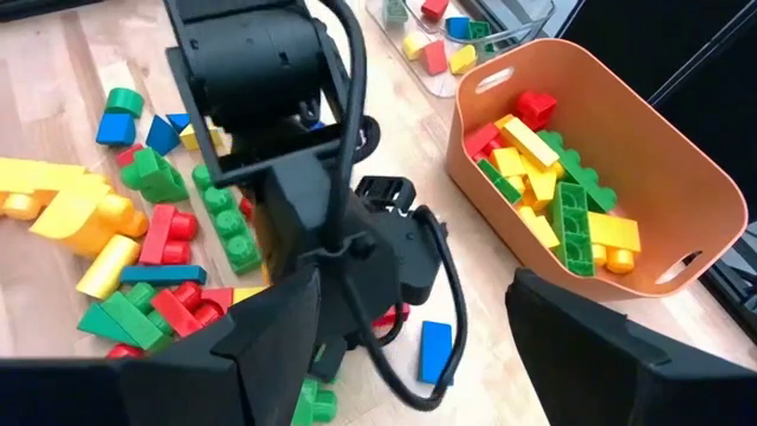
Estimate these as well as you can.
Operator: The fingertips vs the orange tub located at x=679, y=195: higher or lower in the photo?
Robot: lower
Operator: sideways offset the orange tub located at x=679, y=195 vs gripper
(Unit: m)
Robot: right: 0.311
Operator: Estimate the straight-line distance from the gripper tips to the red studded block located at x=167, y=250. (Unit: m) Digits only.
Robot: 0.346
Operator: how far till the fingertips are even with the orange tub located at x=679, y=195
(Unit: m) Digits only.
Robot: 0.293
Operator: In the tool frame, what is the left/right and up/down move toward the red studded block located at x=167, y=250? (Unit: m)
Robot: left: 0.221 / down: 0.109
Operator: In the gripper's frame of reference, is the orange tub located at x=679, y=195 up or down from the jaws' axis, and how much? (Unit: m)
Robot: down: 0.068
